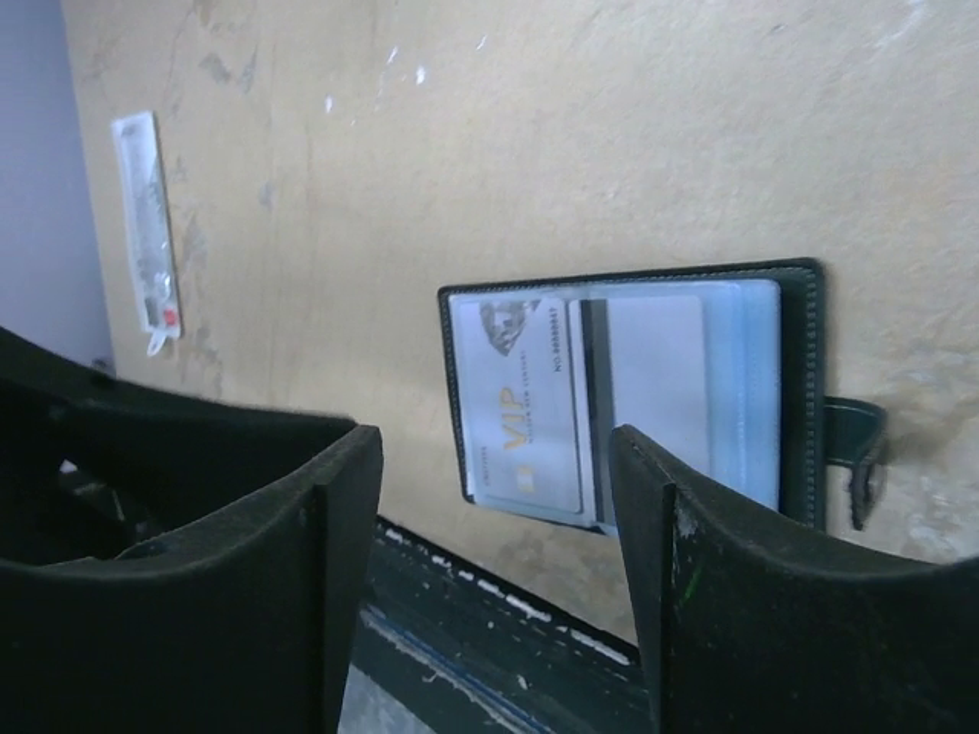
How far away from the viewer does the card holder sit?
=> around 18.8 centimetres
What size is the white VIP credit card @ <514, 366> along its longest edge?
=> around 9.0 centimetres
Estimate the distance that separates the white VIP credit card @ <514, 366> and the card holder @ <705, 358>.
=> around 8.3 centimetres
